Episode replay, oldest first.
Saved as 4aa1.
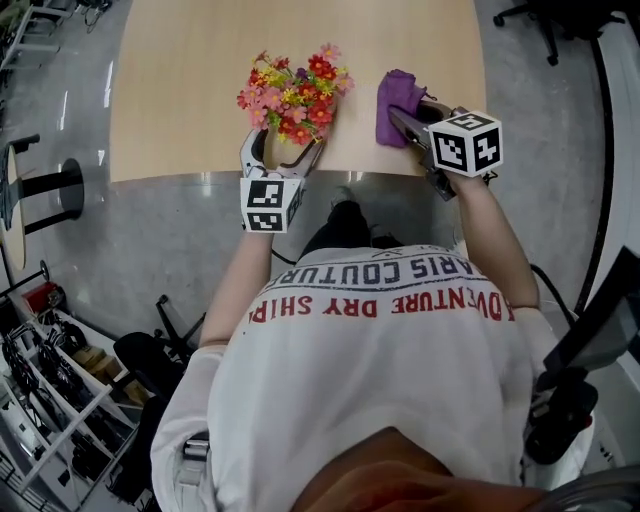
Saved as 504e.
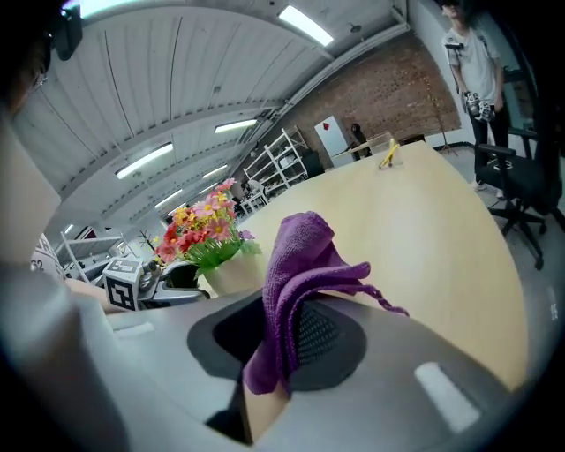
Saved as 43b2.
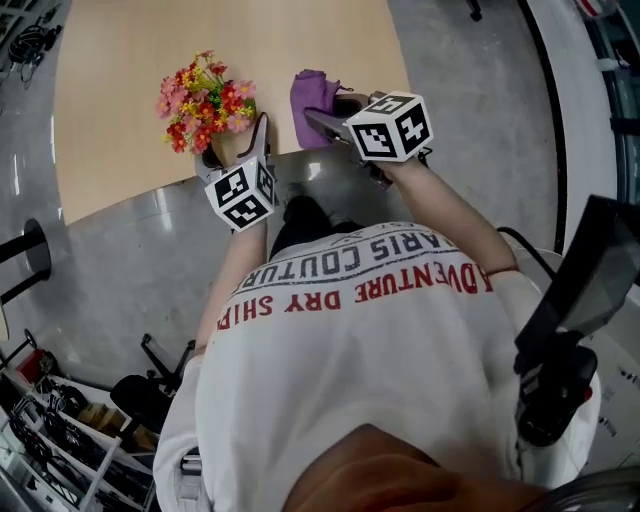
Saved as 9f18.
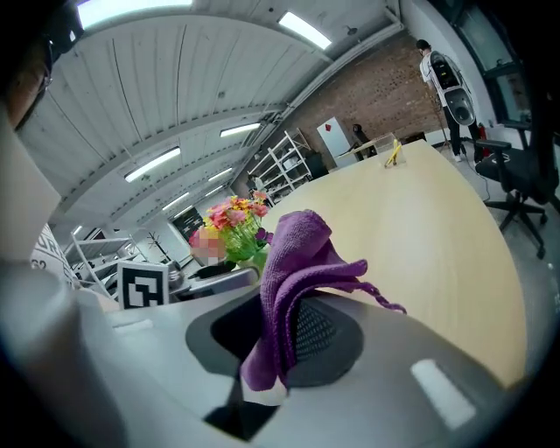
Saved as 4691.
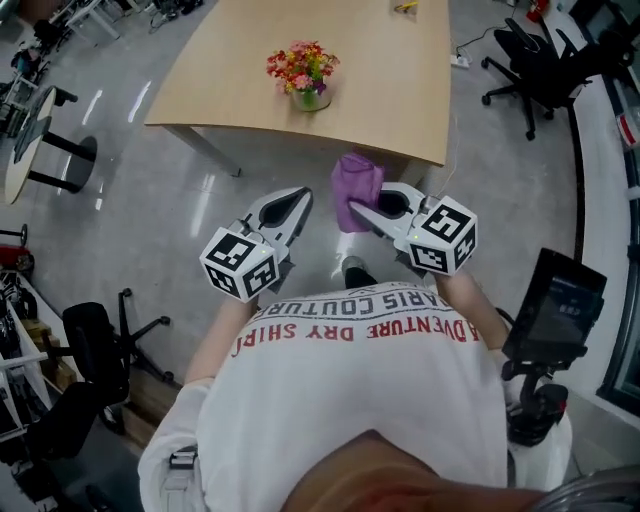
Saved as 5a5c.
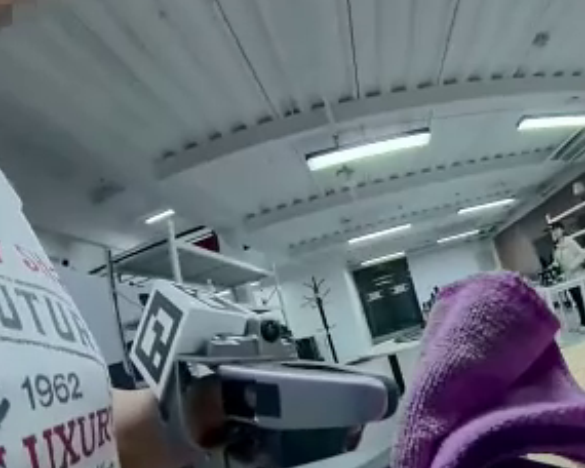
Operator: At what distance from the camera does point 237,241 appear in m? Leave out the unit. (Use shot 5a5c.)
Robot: 4.725
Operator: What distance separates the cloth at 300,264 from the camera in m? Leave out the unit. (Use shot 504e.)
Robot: 0.094
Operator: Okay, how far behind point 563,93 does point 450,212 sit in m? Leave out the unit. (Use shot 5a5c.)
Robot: 2.689
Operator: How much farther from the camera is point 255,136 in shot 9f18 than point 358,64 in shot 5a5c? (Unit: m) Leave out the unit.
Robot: 1.735
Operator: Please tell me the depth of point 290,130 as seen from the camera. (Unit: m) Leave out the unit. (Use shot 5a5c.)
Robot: 2.918
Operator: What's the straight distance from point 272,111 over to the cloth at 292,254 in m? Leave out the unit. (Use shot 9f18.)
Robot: 4.450
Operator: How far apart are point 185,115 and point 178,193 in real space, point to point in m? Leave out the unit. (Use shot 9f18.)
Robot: 3.613
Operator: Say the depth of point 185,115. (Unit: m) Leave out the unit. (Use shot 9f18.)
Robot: 1.762
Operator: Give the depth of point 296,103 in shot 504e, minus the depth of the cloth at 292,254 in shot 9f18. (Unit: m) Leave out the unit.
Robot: 3.045
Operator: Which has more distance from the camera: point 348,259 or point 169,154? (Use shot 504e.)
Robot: point 169,154
